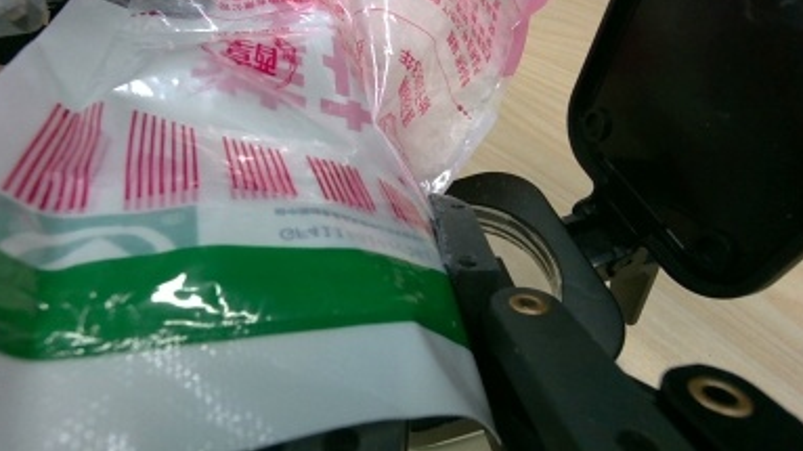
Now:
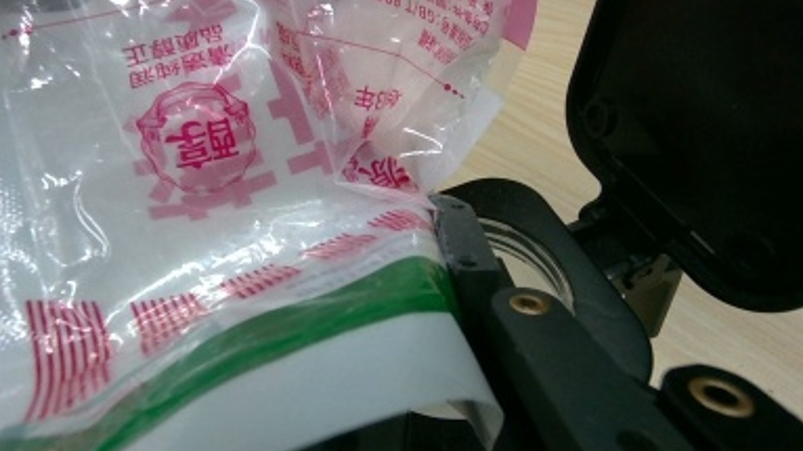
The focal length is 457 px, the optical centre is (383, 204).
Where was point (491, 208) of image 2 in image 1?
[495, 199]
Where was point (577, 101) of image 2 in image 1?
[578, 109]
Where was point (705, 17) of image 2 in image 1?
[691, 47]
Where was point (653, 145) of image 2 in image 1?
[640, 152]
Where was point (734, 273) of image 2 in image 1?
[698, 265]
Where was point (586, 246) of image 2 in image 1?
[576, 238]
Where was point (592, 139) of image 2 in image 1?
[589, 143]
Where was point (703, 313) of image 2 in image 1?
[679, 307]
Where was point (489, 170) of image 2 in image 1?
[493, 165]
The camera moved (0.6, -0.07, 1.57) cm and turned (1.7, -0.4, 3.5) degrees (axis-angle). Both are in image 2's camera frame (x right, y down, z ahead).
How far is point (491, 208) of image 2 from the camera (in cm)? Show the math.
In image 1: (495, 199)
Lens distortion: small
With the camera's turn undone = (495, 199) rotated by (-1.7, 0.4, -3.5) degrees = (498, 206)
Parallax in x = 498 - 491 = 7 px, too small to triangulate
Depth ≈ 13.1 cm
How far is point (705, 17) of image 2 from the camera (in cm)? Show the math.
In image 1: (691, 47)
Lens distortion: small
With the camera's turn undone = (691, 47) rotated by (-1.7, 0.4, -3.5) degrees = (683, 43)
Parallax in y = 43 - 17 = 26 px
Pixels from centre = 43 - 204 = -161 px
Depth = (focal length × move down - pixels from centre × move ahead) / parallax = (457 × (-0.07) - (-161) × 1.57) / 26 = (-31.99 - (-252.77)) / 26 = 220.78 / 26 = 8.5 cm
